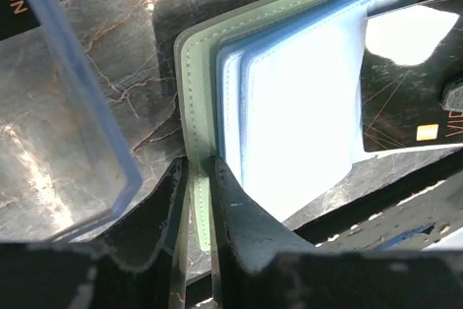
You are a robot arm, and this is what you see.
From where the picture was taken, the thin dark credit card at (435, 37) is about 15.0 centimetres away.
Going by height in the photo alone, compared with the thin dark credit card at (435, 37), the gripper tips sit lower.
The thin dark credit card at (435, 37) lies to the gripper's right.
